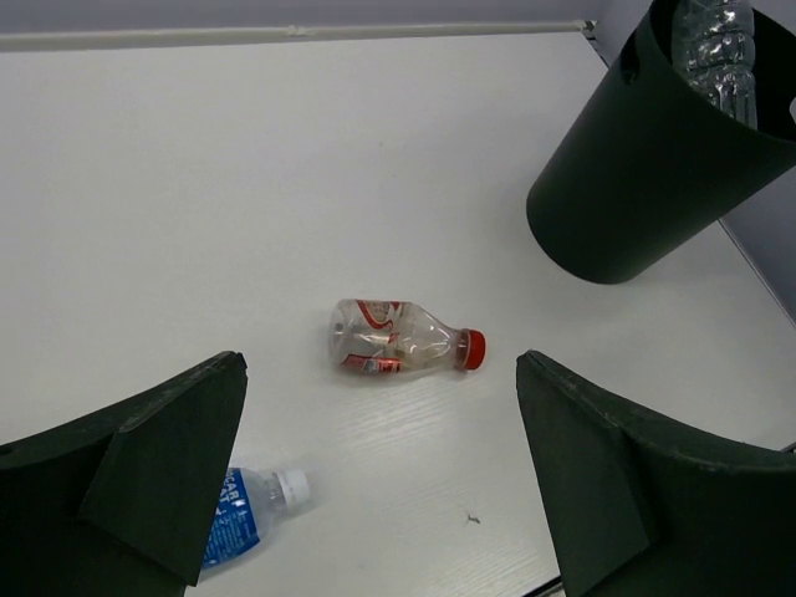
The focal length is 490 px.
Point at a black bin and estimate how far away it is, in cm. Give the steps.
Location: (651, 164)
Edge pixels: (593, 95), (747, 196)
Span in the image = sqrt((747 - 593)^2 + (196 - 95)^2) = 184 px
Physical span: about 17.0 cm
Distance from the camera = focal length * physical span / span in the image = 490 * 17.0 / 184 = 45.3 cm
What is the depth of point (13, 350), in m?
0.401
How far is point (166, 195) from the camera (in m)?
0.499
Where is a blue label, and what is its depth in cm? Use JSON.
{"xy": [233, 534], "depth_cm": 33.2}
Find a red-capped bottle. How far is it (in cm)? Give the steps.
Location: (377, 336)
Edge pixels: (330, 335), (484, 340)
Span in the image = sqrt((484 - 330)^2 + (340 - 335)^2) = 154 px
Physical span: about 14.8 cm
Distance from the camera = focal length * physical span / span in the image = 490 * 14.8 / 154 = 47.1 cm
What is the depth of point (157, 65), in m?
0.572
